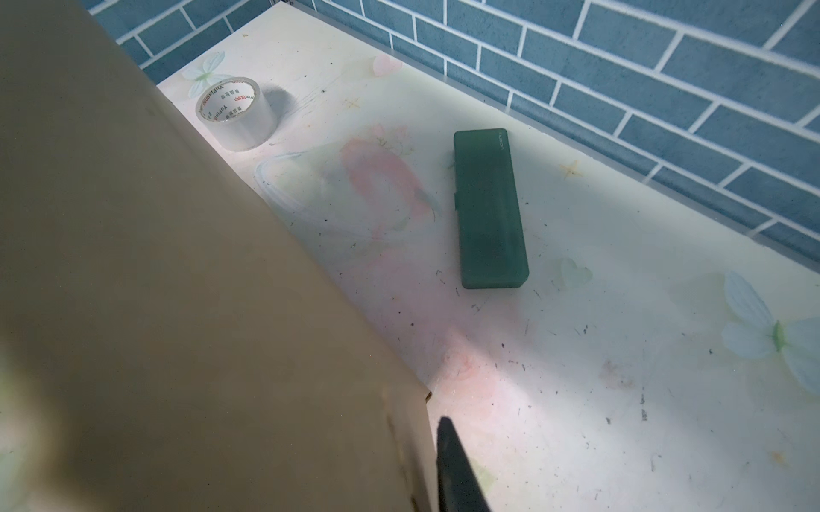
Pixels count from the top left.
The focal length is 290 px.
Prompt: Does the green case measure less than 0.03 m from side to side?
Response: No.

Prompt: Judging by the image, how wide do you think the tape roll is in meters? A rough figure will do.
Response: About 0.09 m.

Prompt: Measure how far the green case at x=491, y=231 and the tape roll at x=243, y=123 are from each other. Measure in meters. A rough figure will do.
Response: About 0.37 m.

